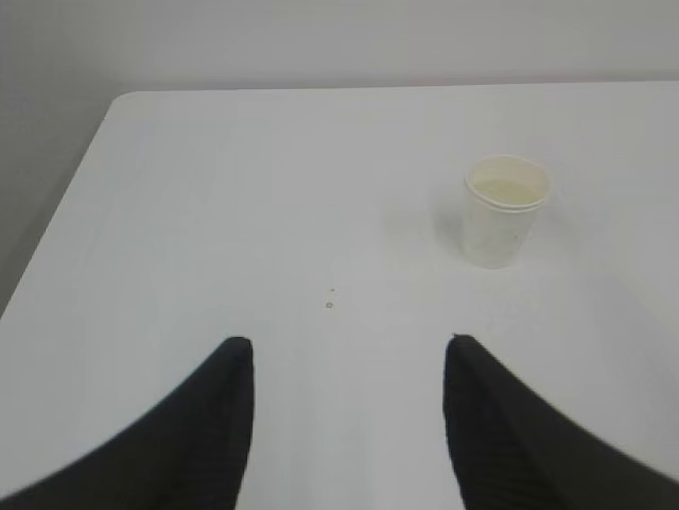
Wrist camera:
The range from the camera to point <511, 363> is 41.8 centimeters.
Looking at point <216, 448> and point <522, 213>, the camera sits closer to point <216, 448>.
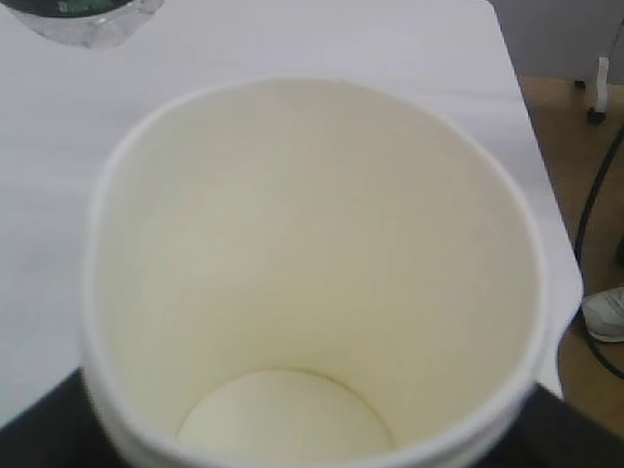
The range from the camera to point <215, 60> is 47.9 centimeters.
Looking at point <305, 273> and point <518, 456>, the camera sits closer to point <518, 456>.
